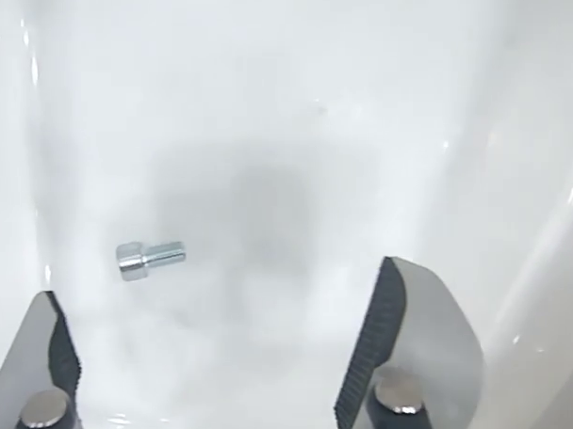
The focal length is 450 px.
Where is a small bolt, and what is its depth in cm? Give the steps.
Position in the image: (152, 257)
Opposite edges: (117, 265), (185, 250)
Span in the image = √((185 − 117)² + (265 − 250)²) = 70 px
Actual span ≈ 2.5 cm
Distance from the camera = focal length × actual span / span in the image = 450 × 2.5 / 70 = 16.1 cm
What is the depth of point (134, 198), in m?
0.149
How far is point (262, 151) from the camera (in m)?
0.140
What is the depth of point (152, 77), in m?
0.131
